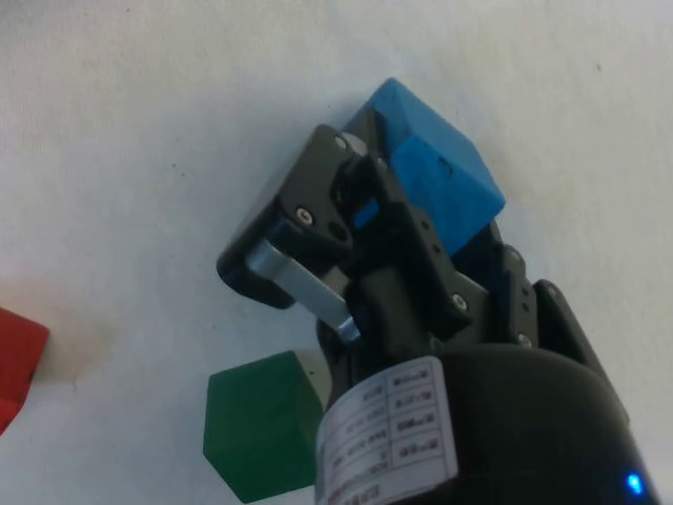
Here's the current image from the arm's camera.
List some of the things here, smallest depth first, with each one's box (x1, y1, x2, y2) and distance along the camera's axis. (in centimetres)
1. red block: [0, 308, 48, 435], 29.7 cm
2. green block: [203, 351, 323, 503], 31.2 cm

